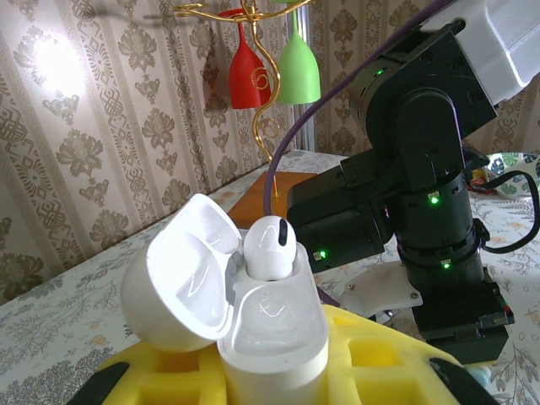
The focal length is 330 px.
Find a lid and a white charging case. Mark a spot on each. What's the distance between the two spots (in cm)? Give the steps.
Lid: at (190, 257), depth ≈ 7.3 cm
White charging case: at (190, 297), depth ≈ 6.5 cm
Offset in the image plane ≈ 0.7 cm
Depth offset = 7.3 - 6.5 = 0.8 cm
Straight-line distance = √(offset in the image plane² + depth offset²) = √(0.7² + 0.8²) = 1.1 cm
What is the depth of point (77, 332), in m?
0.386
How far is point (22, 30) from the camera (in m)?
0.418
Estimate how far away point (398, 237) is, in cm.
25.2
